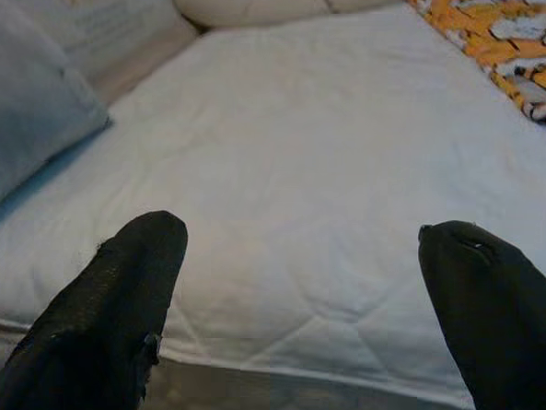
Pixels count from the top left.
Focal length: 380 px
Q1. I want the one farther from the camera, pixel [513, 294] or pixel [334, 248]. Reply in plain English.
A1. Given pixel [513, 294] and pixel [334, 248], the farther one from the lens is pixel [334, 248].

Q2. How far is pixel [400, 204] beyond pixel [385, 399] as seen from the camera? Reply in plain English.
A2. Along the depth axis, pixel [400, 204] lies beyond pixel [385, 399] by 5.7 centimetres.

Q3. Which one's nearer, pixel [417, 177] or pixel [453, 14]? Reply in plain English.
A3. In this photo, of pixel [417, 177] and pixel [453, 14], the one closer to the camera is pixel [417, 177].

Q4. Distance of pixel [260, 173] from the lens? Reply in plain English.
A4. From where the picture was taken, pixel [260, 173] is about 50.3 centimetres away.

